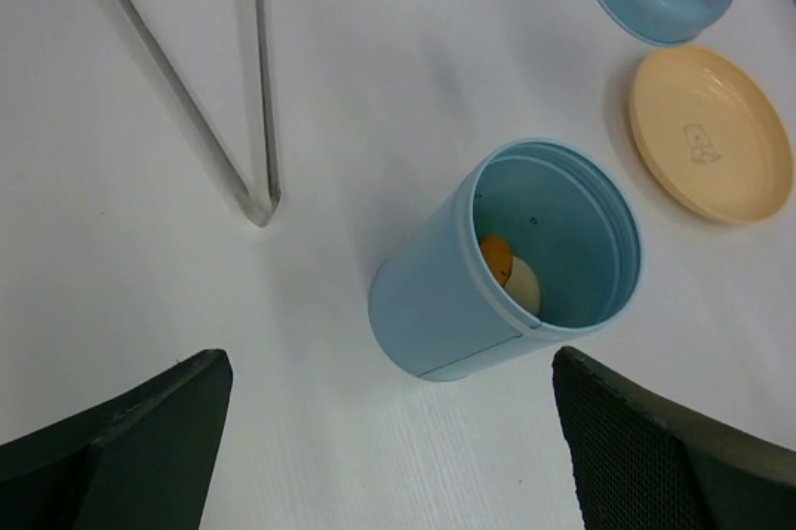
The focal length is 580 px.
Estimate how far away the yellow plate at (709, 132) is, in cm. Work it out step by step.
True size ≈ 19.8 cm
Edges: (641, 66), (782, 207)
Apparent size = √((782 − 641)² + (207 − 66)²) = 199 px
Distance from the camera = focal length × true size ÷ apparent size = 580 × 19.8 ÷ 199 = 57.7 cm
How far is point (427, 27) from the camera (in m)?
0.508
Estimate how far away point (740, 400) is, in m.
0.499
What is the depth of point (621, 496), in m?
0.105
